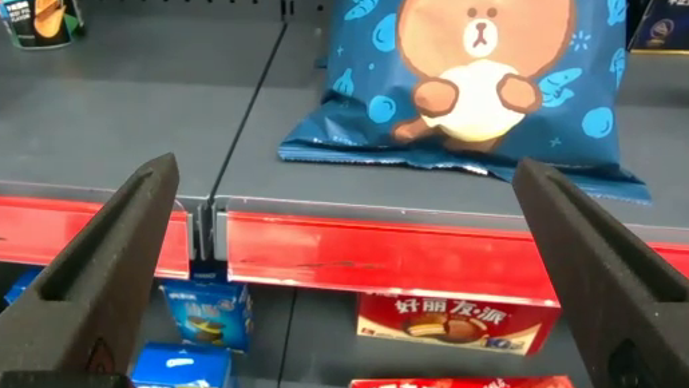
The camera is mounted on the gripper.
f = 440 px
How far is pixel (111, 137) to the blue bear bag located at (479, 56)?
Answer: 23.7 centimeters
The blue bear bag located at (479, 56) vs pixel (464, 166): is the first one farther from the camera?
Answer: No
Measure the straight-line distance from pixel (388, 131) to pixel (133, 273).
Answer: 18.0 centimeters
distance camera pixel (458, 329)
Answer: 63.1 centimeters
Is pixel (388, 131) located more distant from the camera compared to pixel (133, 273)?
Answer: Yes
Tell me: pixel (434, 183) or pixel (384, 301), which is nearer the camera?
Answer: Pixel (434, 183)
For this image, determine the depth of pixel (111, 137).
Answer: 28.4 centimeters
